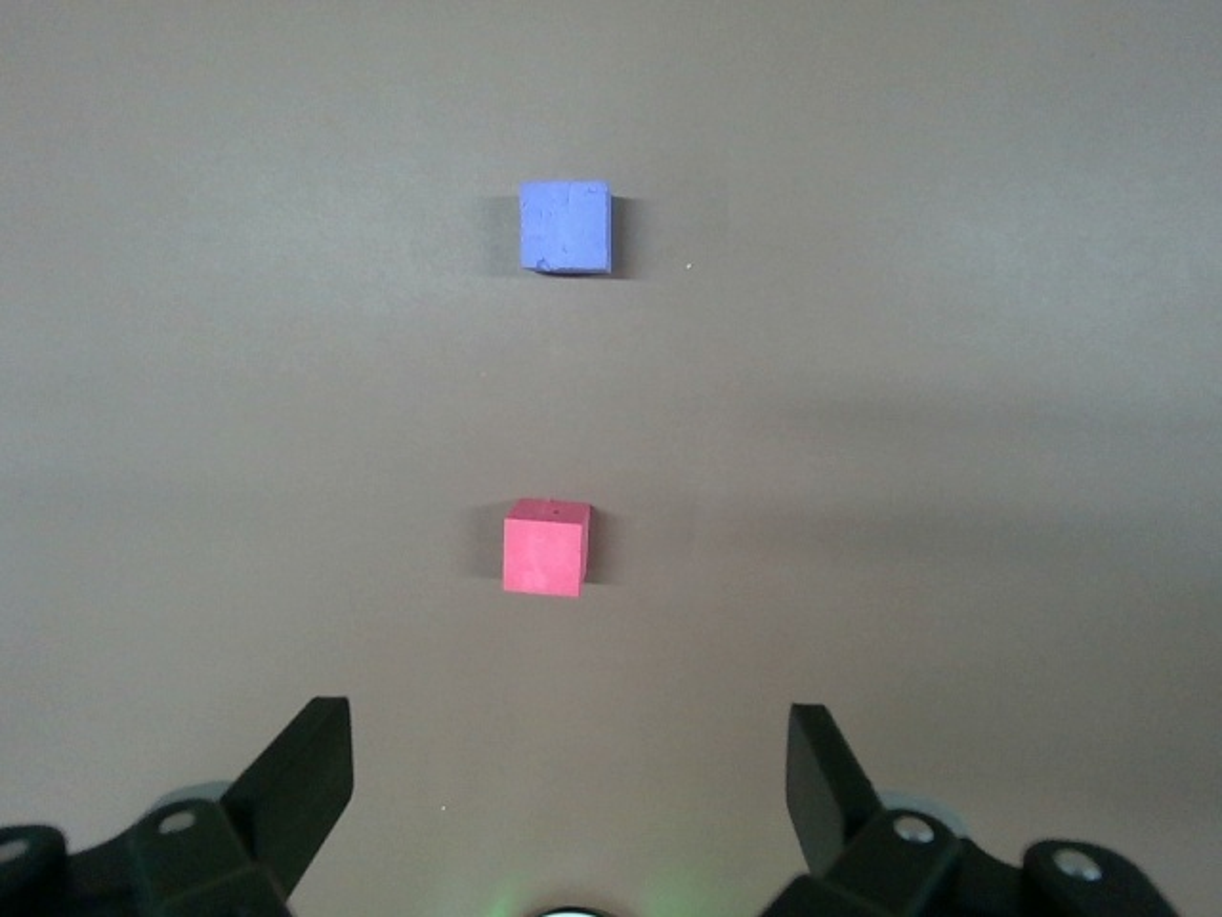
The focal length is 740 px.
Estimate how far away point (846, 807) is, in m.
0.115
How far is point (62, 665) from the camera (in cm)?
67.4
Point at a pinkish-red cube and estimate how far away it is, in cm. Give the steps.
Pixel: (548, 547)
Endpoints: (541, 595), (550, 500)
Size in the image = sqrt((550 - 541)**2 + (595 - 500)**2) = 95 px
Real size ~ 7.7 cm
Depth = focal length * real size / size in the image = 740 * 7.7 / 95 = 60.0 cm
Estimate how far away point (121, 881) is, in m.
0.099
